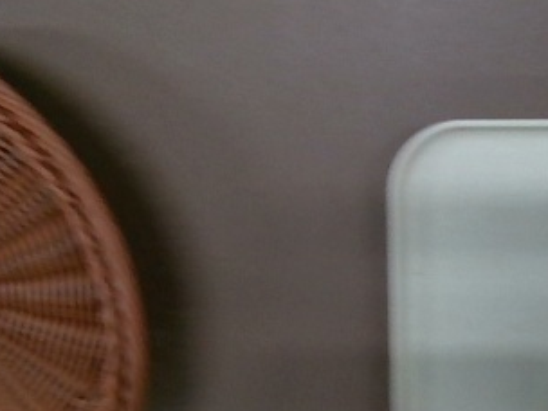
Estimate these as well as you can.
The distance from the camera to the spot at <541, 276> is 13.0 inches.
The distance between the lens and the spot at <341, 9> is 13.5 inches.
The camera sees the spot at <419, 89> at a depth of 13.3 inches.
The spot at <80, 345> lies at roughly 15.9 inches from the camera.
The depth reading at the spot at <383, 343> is 14.3 inches.
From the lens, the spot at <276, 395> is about 15.3 inches away.
